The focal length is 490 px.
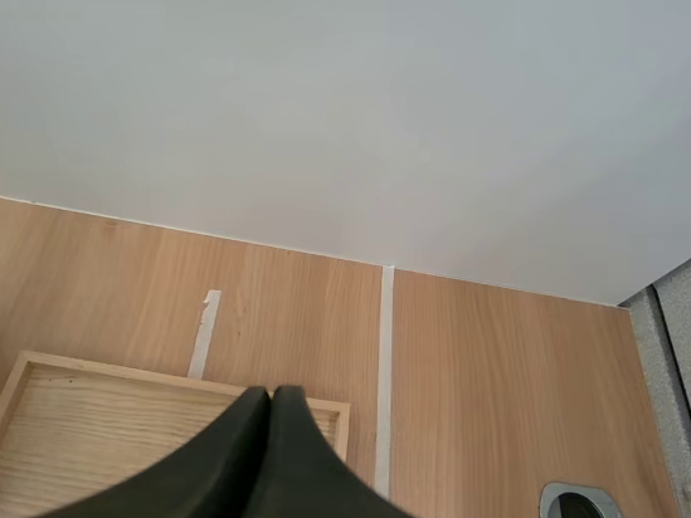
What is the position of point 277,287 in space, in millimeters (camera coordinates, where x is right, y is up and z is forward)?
(-65, -27, 463)

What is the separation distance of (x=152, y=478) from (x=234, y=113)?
1.037 feet

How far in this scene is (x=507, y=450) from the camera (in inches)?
16.72

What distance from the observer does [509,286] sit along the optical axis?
515 mm

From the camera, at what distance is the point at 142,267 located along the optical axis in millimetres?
446

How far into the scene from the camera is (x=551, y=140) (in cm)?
34.8

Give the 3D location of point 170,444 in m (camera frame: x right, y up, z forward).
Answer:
(-0.134, -0.142, 0.363)

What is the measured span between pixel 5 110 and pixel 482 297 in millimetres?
448

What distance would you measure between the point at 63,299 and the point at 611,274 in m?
0.51

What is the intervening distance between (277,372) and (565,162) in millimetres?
284

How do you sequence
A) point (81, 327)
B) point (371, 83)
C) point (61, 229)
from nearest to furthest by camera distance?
point (371, 83)
point (81, 327)
point (61, 229)

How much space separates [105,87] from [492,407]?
1.340 feet

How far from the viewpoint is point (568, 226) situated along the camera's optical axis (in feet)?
1.40

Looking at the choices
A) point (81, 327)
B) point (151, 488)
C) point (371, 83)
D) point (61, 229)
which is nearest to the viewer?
point (151, 488)

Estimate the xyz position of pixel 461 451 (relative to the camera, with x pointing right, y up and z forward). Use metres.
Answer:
(0.099, -0.166, 0.416)

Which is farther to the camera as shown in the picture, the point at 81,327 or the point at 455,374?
the point at 455,374

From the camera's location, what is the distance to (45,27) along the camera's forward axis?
0.975 feet

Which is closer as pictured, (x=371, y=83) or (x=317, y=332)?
(x=371, y=83)

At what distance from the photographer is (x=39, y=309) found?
0.41 metres

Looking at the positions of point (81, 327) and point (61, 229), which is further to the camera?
point (61, 229)

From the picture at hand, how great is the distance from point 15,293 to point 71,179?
4.34 inches

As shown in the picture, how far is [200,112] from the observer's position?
348 millimetres

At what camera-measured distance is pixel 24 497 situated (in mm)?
326
